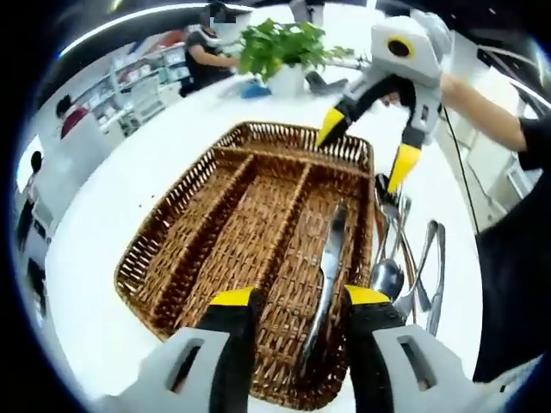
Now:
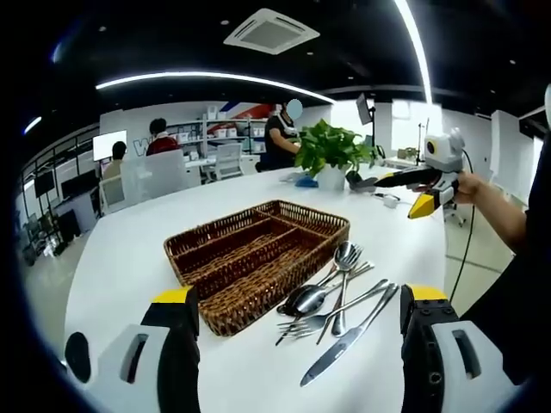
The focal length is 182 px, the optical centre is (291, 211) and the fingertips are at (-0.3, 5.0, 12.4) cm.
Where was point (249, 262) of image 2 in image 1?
[280, 256]
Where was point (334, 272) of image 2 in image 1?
[385, 224]
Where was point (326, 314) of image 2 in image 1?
[408, 291]
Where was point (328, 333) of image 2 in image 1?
[419, 311]
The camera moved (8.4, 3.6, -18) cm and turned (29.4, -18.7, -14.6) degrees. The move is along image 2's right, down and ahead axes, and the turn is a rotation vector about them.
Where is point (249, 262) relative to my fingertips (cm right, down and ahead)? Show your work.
Match in image 1: (280, 256)
Lens distortion: small
Corrected for the turn = (280, 256) rotated by (-29.4, 18.7, 14.6) degrees = (317, 388)
Parallax in y = 388 - 262 = 126 px
Pixels from centre = 388 - 211 = 177 px
Depth = (focal length · move down - pixels from centre · move ahead) / parallax = (182 · 3.6 - 177 · (-18)) / 126 = (655.2 - (-3186)) / 126 = 3841.2 / 126 = 30.5 cm
Right of the camera ≈ -7.5 cm
Down from the camera ≈ 9.0 cm
Offset = (right, down, depth) - fingertips = (-7.5, 9.0, 30.5) - (-0.3, 5.0, 12.4) = (-7.2, 4.0, 18.1) cm
Between the fingers? no
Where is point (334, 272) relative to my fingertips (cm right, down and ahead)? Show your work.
Match in image 1: (385, 224)
Lens distortion: small
Corrected for the turn = (385, 224) rotated by (-29.4, 18.7, 14.6) degrees = (500, 410)
Parallax in x = 500 - 334 = 166 px
Pixels from centre = 500 - 291 = 209 px
Depth = (focal length · move right - pixels from centre · move ahead) / parallax = (182 · 8.4 - 209 · (-18)) / 166 = (1528.8 - (-3762)) / 166 = 5290.8 / 166 = 31.9 cm
Right of the camera ≈ 7.9 cm
Down from the camera ≈ 11.3 cm
Offset = (right, down, depth) - fingertips = (7.9, 11.3, 31.9) - (-0.3, 5.0, 12.4) = (8.2, 6.3, 19.5) cm
Between the fingers? no
